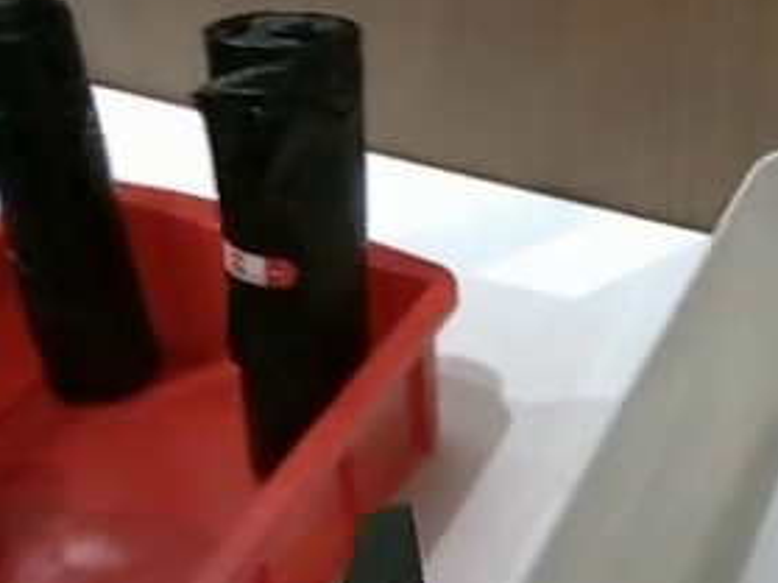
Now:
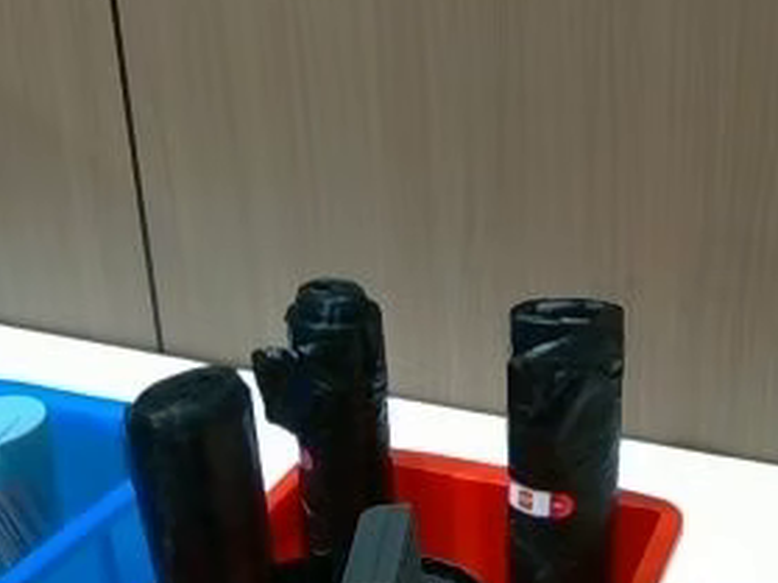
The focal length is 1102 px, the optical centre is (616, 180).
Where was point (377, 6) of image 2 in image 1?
out of view
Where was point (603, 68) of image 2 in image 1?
out of view
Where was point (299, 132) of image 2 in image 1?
out of view
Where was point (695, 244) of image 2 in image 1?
out of view
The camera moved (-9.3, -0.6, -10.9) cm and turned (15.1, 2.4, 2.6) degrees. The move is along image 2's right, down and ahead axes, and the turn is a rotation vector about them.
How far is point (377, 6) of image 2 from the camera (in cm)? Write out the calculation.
In image 1: out of view, so can't triangulate
Depth by eye ≈ 61.5 cm
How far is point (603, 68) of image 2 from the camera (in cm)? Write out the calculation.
In image 1: out of view, so can't triangulate
Depth by eye ≈ 58.7 cm
